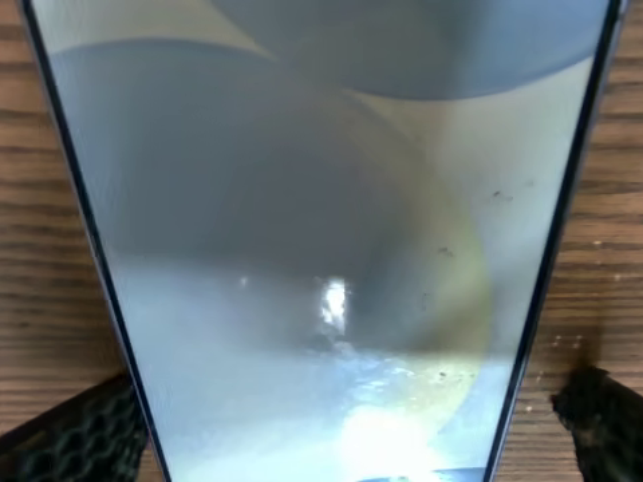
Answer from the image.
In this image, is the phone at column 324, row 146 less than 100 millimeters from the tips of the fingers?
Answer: Yes.
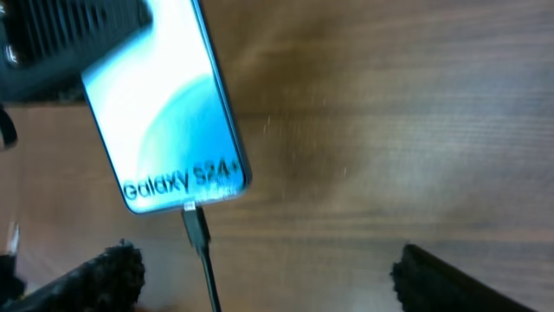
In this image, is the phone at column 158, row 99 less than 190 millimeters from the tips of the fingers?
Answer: Yes.
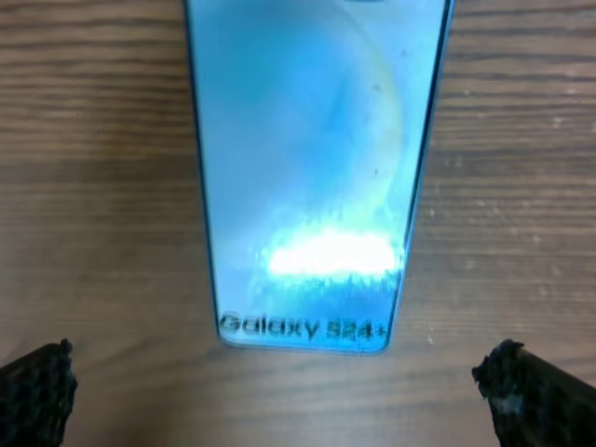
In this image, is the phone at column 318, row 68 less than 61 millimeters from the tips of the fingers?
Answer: No.
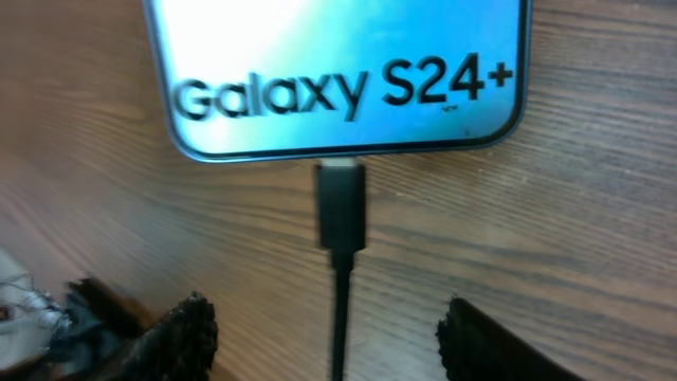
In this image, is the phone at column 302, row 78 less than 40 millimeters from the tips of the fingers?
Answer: No.
